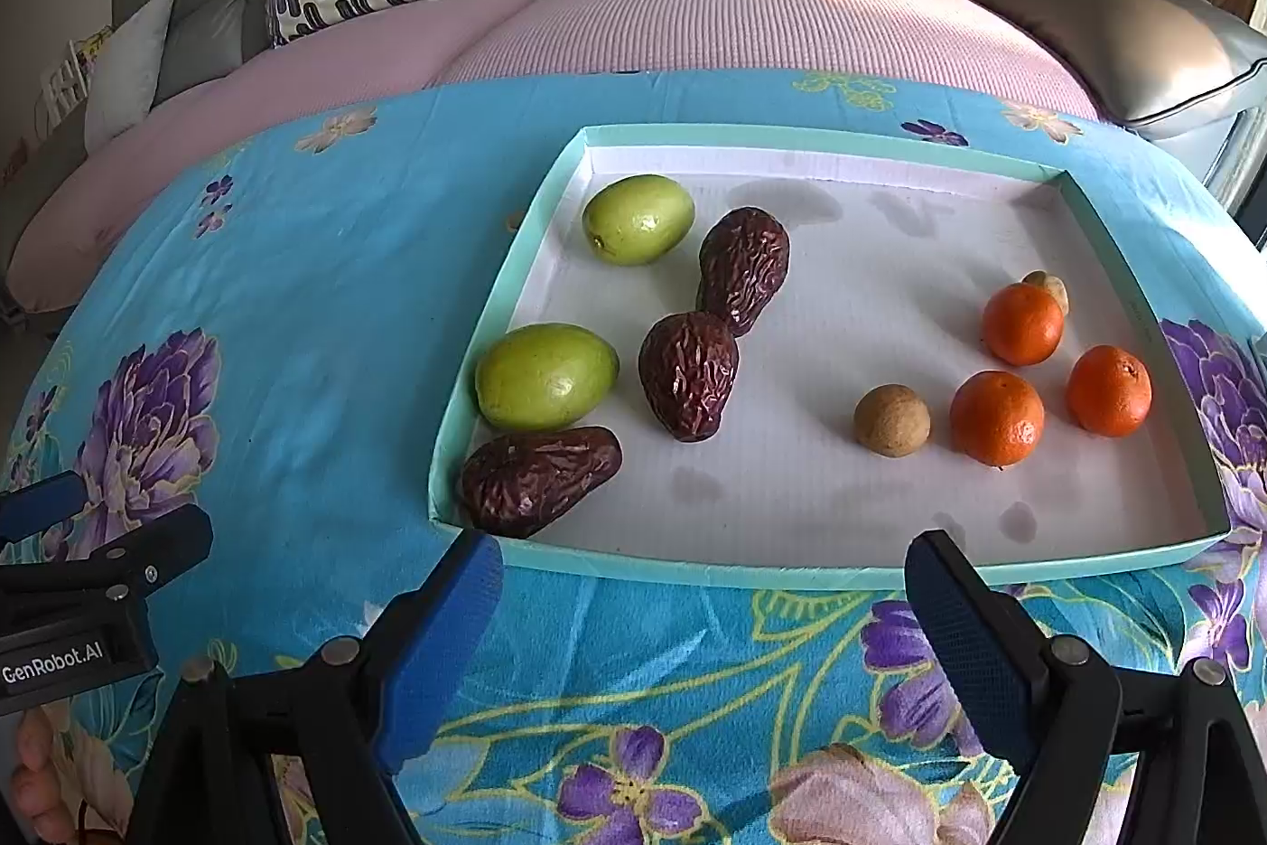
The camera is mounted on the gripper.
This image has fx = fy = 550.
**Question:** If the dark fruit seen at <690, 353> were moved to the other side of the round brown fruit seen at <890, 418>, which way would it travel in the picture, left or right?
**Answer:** right

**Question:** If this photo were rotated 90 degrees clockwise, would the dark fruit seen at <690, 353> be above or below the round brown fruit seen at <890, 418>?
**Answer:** above

